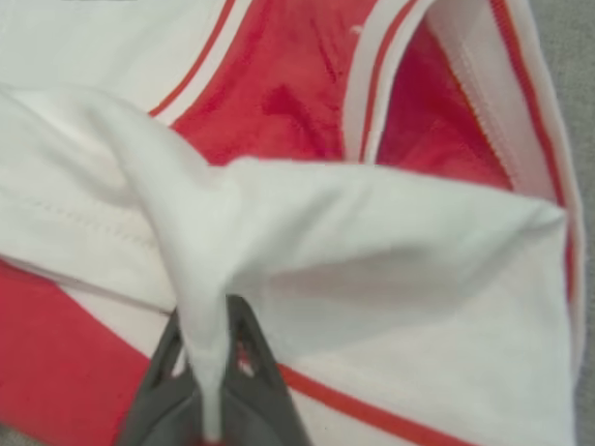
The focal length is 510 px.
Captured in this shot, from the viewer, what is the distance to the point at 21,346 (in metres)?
0.100

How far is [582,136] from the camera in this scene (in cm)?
15.5

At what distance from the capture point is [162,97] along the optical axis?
16.5cm

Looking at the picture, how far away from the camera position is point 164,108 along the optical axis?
16.3 cm

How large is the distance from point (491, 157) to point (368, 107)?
0.037 meters

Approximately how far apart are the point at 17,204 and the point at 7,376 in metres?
0.037

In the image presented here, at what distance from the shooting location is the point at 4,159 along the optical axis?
96mm

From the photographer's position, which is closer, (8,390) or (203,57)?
(8,390)

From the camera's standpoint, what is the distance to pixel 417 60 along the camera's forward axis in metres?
0.135

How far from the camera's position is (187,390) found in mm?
72

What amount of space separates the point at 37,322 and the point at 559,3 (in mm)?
186

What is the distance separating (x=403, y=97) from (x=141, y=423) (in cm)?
10.8

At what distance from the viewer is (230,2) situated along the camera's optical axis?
0.173 m

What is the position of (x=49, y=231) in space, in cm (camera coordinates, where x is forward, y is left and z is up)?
(9.9, 5.1, -0.1)

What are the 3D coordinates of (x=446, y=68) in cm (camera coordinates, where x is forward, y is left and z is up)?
(13.4, -3.4, 3.6)

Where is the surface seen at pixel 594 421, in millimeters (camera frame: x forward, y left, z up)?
(115, -61, -41)

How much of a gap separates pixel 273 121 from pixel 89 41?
8.6cm

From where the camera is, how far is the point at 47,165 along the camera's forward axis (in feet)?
0.321

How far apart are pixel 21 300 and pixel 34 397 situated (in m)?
0.022
